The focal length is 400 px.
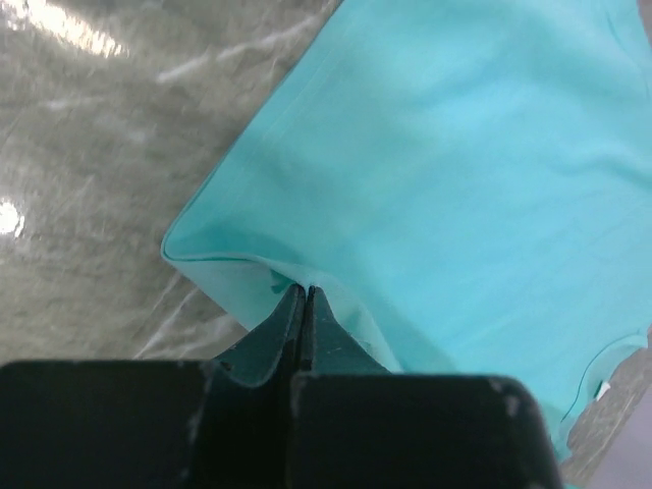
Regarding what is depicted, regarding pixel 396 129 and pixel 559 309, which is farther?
pixel 559 309

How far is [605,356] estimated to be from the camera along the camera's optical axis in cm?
49.8

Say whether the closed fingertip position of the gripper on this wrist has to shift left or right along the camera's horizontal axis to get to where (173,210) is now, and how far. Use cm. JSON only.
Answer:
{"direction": "left", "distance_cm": 6.8}

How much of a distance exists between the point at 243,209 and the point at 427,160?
0.124 m

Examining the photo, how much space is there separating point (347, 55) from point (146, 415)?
0.696 ft

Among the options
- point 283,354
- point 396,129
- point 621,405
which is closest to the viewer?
point 283,354

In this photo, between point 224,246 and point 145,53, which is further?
point 224,246

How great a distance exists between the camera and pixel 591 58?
0.298 metres

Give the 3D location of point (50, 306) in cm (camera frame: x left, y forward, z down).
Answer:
(12.7, 18.2, 2.7)

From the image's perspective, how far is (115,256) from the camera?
188mm

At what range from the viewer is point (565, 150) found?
32.1 cm

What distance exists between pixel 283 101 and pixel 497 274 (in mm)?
233

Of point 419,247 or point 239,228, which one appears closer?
point 239,228

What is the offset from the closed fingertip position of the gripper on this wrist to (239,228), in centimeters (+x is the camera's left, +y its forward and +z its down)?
(3.9, 6.4, -2.8)

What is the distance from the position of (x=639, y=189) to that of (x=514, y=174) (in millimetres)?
198

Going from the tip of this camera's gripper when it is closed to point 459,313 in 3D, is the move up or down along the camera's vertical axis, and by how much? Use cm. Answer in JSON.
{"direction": "down", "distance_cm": 3.7}

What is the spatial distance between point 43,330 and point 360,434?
20.6 cm

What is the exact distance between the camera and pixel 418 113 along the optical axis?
24.1 centimetres

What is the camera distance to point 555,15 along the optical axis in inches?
10.48

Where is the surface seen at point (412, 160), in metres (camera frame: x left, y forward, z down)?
(-0.055, 0.251, -0.055)

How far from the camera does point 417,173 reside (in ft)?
0.841

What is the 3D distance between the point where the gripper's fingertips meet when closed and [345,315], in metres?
0.120

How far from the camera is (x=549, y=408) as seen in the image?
18.54 inches

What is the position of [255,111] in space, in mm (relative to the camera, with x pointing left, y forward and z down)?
(34, 196, -67)

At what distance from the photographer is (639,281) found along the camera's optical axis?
1.544 ft

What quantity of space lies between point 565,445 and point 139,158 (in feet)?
2.060

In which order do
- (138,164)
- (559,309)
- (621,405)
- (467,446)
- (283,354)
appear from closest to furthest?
(467,446) → (283,354) → (138,164) → (559,309) → (621,405)
